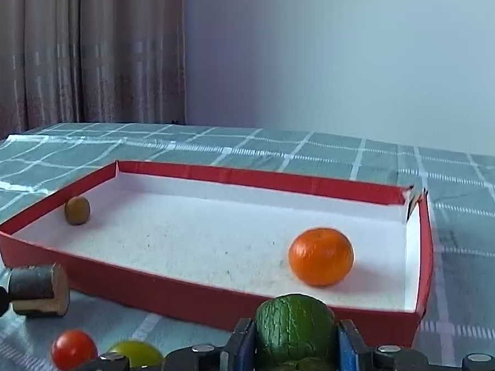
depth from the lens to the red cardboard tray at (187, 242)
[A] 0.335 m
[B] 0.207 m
A
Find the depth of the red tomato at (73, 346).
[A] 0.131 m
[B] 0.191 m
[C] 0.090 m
B
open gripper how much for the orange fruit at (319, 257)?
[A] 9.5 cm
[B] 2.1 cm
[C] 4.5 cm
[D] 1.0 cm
C
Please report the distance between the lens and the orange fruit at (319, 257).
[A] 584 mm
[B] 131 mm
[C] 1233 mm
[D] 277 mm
D
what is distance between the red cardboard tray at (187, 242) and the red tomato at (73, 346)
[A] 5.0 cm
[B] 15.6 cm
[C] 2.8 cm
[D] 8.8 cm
B
